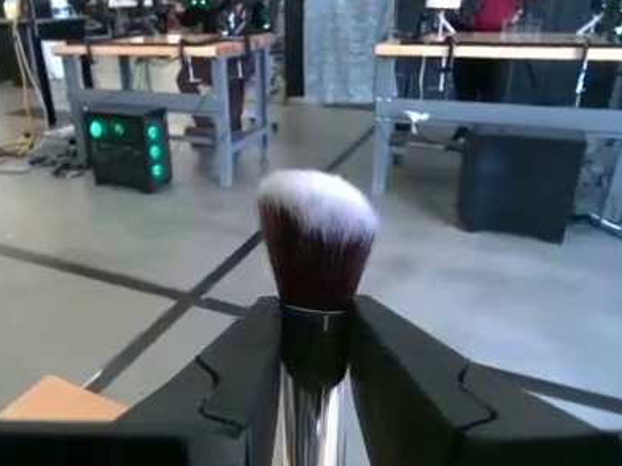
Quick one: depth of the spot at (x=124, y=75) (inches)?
roughly 118.2 in

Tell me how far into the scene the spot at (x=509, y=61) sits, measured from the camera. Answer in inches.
roughly 103.4 in

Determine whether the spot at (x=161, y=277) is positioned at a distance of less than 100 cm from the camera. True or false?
false

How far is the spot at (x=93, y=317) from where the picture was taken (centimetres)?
roughly 184.5 cm

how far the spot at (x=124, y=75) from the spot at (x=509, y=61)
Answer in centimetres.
roughly 212.6 cm

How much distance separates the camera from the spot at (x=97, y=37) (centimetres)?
roughly 309.7 cm

